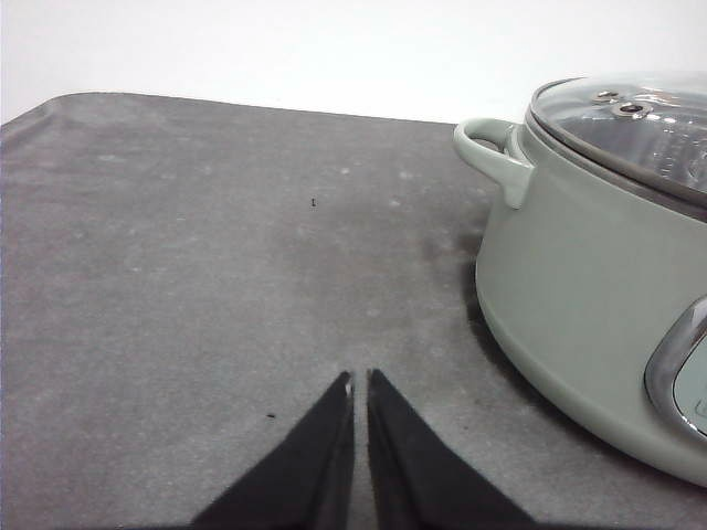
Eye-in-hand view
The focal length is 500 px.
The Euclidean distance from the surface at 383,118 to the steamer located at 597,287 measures 0.553 meters.
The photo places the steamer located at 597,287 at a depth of 0.222 meters.
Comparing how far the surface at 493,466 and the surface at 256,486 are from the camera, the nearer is the surface at 256,486.
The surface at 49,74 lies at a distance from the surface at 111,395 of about 0.607 meters.
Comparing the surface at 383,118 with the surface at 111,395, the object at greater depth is the surface at 383,118.
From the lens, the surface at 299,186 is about 0.497 meters away.
